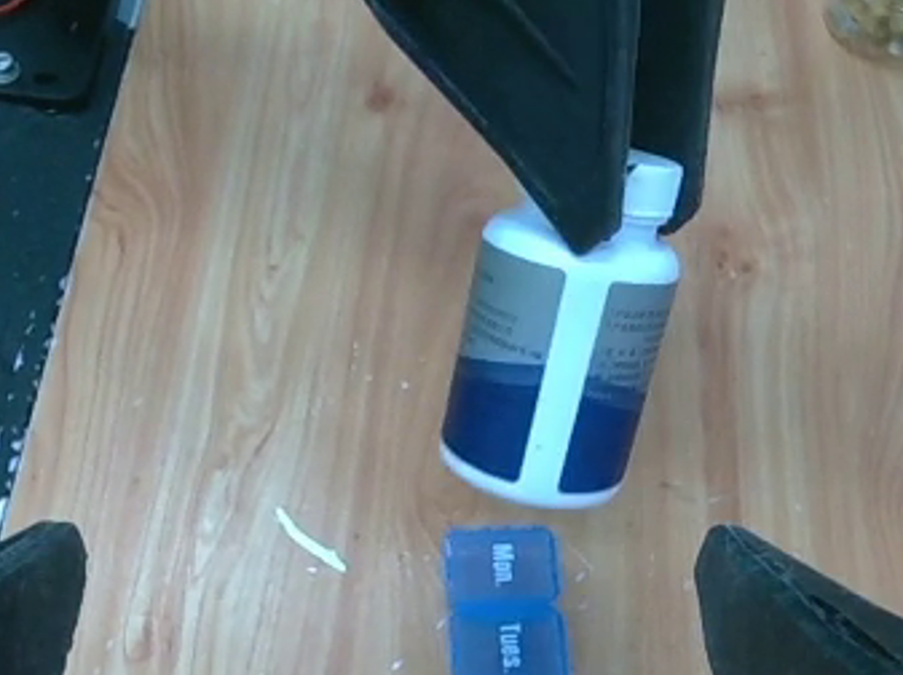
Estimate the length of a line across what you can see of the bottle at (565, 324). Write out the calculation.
Real size ≈ 4.6 cm
Endpoints: (471, 305), (657, 343)
Size in pixels = sqrt((657 - 471)^2 + (343 - 305)^2) = 190 px
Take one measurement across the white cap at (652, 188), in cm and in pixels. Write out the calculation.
Real size ≈ 1.6 cm
Endpoints: (648, 222), (657, 156)
Size in pixels = sqrt((657 - 648)^2 + (222 - 156)^2) = 67 px
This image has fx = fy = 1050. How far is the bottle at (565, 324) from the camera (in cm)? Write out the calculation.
Distance = focal length * real size / size in pixels = 1050 * 4.6 / 190 = 25.4 cm
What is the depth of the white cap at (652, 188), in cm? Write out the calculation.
Distance = focal length * real size / size in pixels = 1050 * 1.6 / 67 = 25.1 cm
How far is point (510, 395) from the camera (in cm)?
25.2
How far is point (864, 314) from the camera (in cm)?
44.0
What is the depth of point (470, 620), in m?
0.35
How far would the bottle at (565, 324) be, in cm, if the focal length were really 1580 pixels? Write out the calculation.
Distance = focal length * real size / size in pixels = 1580 * 4.6 / 190 = 38.3 cm
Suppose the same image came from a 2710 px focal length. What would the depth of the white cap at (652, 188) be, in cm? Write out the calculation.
Distance = focal length * real size / size in pixels = 2710 * 1.6 / 67 = 64.7 cm
